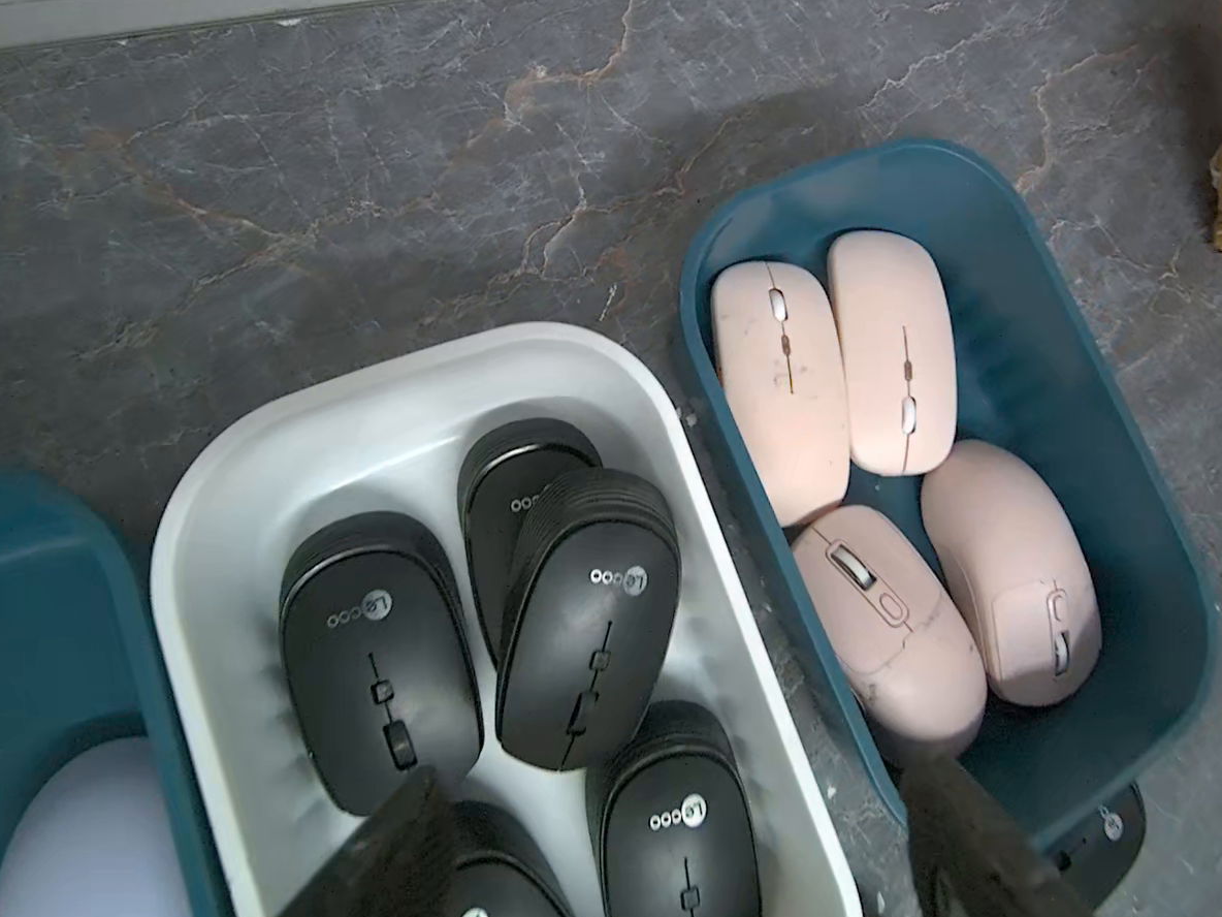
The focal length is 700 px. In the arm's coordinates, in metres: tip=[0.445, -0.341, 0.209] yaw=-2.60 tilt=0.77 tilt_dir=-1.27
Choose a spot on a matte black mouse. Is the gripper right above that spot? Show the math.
Matte black mouse: at (592, 585)
Going straight down, the gripper lands at: (585, 704)
Gap right in the image ≈ 0.000 m
Gap up in the image ≈ 0.035 m
Image right, in the arm's axes = (cos(yaw), sin(yaw)) = (cos(-2.60), sin(-2.60)) = (-0.857, -0.516)
Image up, in the arm's axes = (-sin(yaw), cos(yaw)) = (0.516, -0.857)
Move = gap right × image right + gap up × image up = 0.000 × (-0.857, -0.516) + 0.035 × (0.516, -0.857) = (0.018, -0.030) m
Target = tip + move = (0.445, -0.341) + (0.018, -0.030) = (0.463, -0.371) m
Distance to move = √(0.018² + (-0.030)²) = 0.035 m
Lined up (within 0.02 m)? 0.035 ≥ 0.02, so no
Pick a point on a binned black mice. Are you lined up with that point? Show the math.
Binned black mice: at (531, 451)
Going straight down, the gripper lands at: (585, 704)
Gap right in the image ≈ -0.022 m
Gap up in the image ≈ 0.082 m
Image right, in the arm's axes = (cos(yaw), sin(yaw)) = (cos(-2.60), sin(-2.60)) = (-0.857, -0.516)
Image up, in the arm's axes = (-sin(yaw), cos(yaw)) = (0.516, -0.857)
Move = gap right × image right + gap up × image up = -0.022 × (-0.857, -0.516) + 0.082 × (0.516, -0.857) = (0.061, -0.059) m
Target = tip + move = (0.445, -0.341) + (0.061, -0.059) = (0.506, -0.400) m
Distance to move = √(0.061² + (-0.059)²) = 0.085 m
Lined up (within 0.02 m)? 0.085 ≥ 0.02, so no
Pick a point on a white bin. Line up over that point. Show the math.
White bin: at (365, 442)
Going straight down, the gripper lands at: (585, 704)
Gap right in the image ≈ -0.081 m
Gap up in the image ≈ 0.083 m
Image right, in the arm's axes = (cos(yaw), sin(yaw)) = (cos(-2.60), sin(-2.60)) = (-0.857, -0.516)
Image up, in the arm's axes = (-sin(yaw), cos(yaw)) = (0.516, -0.857)
Move = gap right × image right + gap up × image up = -0.081 × (-0.857, -0.516) + 0.083 × (0.516, -0.857) = (0.112, -0.029) m
Target = tip + move = (0.445, -0.341) + (0.112, -0.029) = (0.557, -0.370) m
Distance to move = √(0.112² + (-0.029)²) = 0.116 m
Lined up to begin with (within 0.02 m)? 0.116 ≥ 0.02, so no
